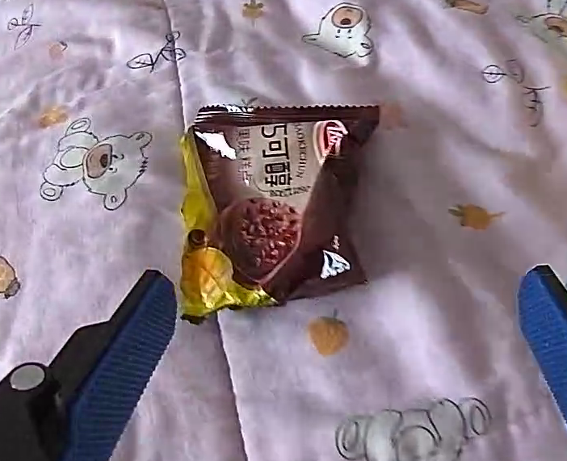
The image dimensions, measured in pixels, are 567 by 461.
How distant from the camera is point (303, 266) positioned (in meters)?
0.16

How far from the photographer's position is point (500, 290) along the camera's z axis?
0.16 metres

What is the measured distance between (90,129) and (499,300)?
0.19 m

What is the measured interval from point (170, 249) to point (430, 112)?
4.70 inches

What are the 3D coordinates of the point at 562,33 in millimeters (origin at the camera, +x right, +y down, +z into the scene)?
(143, -98, 212)

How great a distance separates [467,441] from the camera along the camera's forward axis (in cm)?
13.5

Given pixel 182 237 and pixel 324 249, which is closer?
pixel 324 249

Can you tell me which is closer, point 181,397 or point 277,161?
point 181,397

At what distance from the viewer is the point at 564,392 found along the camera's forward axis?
3.36 inches

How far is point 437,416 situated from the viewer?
140mm

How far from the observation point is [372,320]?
160 mm

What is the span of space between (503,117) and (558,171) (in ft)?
0.11

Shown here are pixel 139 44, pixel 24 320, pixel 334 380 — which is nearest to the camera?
pixel 334 380

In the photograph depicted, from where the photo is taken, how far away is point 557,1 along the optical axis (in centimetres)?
22.3

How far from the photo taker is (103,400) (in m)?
0.09

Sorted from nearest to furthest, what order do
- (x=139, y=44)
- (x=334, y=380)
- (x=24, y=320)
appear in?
(x=334, y=380) < (x=24, y=320) < (x=139, y=44)

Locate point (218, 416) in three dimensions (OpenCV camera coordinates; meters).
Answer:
(-0.022, 0.061, 0.154)

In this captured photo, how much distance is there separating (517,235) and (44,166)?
209 mm

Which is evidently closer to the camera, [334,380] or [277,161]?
[334,380]

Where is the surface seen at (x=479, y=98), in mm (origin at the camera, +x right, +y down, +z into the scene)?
(84, -56, 197)

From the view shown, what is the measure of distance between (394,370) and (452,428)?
0.03 m

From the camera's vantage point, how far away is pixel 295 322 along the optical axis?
0.17m
